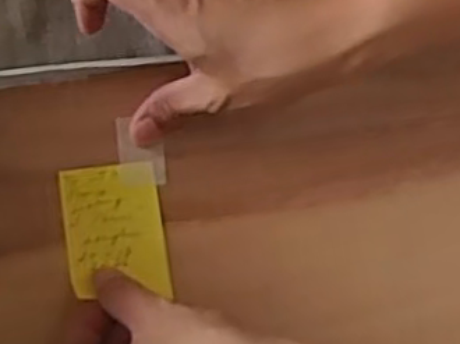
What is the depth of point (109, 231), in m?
0.466
